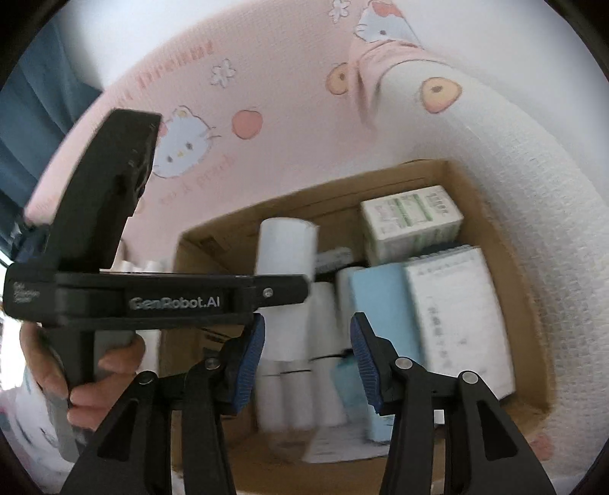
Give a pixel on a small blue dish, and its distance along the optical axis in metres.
No small blue dish in this image.
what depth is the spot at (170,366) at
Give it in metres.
0.164
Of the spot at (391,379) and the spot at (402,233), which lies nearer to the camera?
spot at (391,379)
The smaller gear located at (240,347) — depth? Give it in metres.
Not visible.
